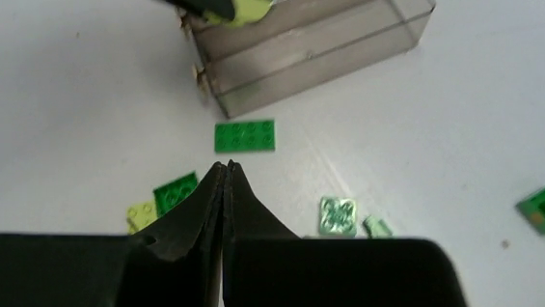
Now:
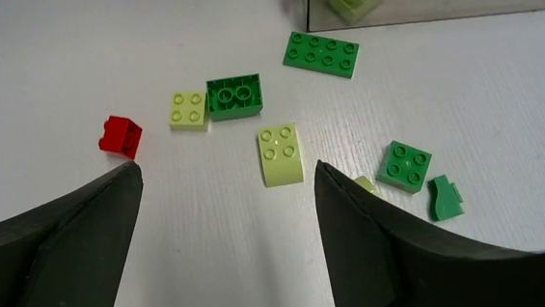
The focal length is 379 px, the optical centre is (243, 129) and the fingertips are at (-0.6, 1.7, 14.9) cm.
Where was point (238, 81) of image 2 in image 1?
[180, 182]
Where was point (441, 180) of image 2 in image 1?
[370, 220]
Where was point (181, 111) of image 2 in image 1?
[137, 223]
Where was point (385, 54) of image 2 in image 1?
[298, 120]
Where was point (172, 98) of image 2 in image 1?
[127, 214]
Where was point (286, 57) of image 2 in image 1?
[216, 147]
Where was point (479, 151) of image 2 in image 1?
[395, 183]
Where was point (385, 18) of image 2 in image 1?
[290, 90]
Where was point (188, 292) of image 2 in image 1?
out of view
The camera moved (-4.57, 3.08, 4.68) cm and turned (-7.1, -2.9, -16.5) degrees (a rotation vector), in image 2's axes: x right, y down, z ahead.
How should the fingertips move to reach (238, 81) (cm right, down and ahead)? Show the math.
Match in image 1: (180, 182)
Lens distortion: small
Corrected for the turn = (180, 182) rotated by (7.1, 2.9, 16.5) degrees = (194, 118)
Shift in x = 194 - 238 = -44 px
Pixels from centre = 194 - 243 = -49 px
Depth = (focal length * move right - pixels from centre * move ahead) / shift = (379 * (-4.57) - (-49) * 4.68) / (-44) = (-1732.03 - (-229.32)) / (-44) = -1502.71 / (-44) = 34.2 cm
Right of the camera = (x - centre x) * depth / focal length = (238 - 243) * 34.2 / 379 = -0.5 cm
Down from the camera = (y - centre y) * depth / focal length = (81 - 129) * 34.2 / 379 = -4.3 cm
From the fingertips = (right, down, depth) - fingertips = (-0.5, -4.3, 34.2) - (-0.6, 1.7, 14.9) = (0.1, -6.0, 19.3) cm
If I closed now, would that point be between the fingertips? no
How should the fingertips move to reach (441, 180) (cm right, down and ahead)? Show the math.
Match in image 1: (370, 220)
Lens distortion: small
Corrected for the turn = (370, 220) rotated by (7.1, 2.9, 16.5) degrees = (363, 208)
Shift in x = 363 - 441 = -78 px
Pixels from centre = 363 - 243 = 120 px
Depth = (focal length * move right - pixels from centre * move ahead) / shift = (379 * (-4.57) - 120 * 4.68) / (-78) = (-1732.03 - 561.6) / (-78) = -2293.63 / (-78) = 29.4 cm
Right of the camera = (x - centre x) * depth / focal length = (441 - 243) * 29.4 / 379 = 15.4 cm
Down from the camera = (y - centre y) * depth / focal length = (180 - 129) * 29.4 / 379 = 4.0 cm
From the fingertips = (right, down, depth) - fingertips = (15.4, 4.0, 29.4) - (-0.6, 1.7, 14.9) = (16.0, 2.3, 14.5) cm
If I closed now, would that point be between the fingertips? no
